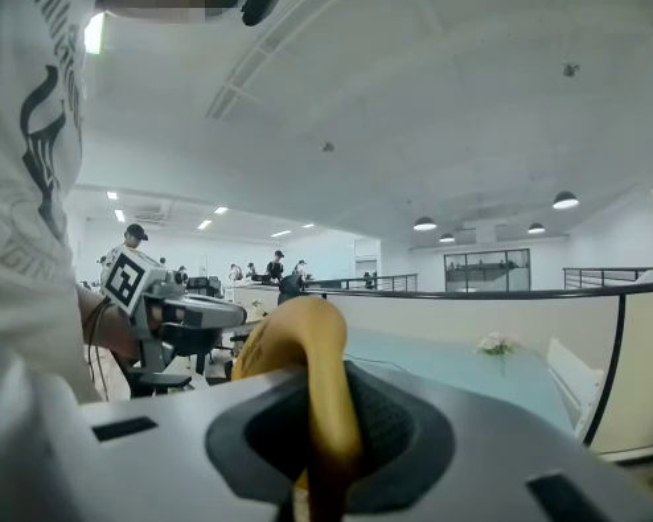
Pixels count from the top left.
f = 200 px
* **est. distance the surface at <439, 188> to the surface at <424, 313>:** 16.0 feet
* **est. distance the surface at <358, 132> to the surface at <439, 336>:** 11.3 feet
* **est. distance the surface at <365, 308> to the surface at <222, 189>:** 8.5 feet
* **the surface at <439, 336> vs the surface at <446, 362> nearer camera:** the surface at <446, 362>
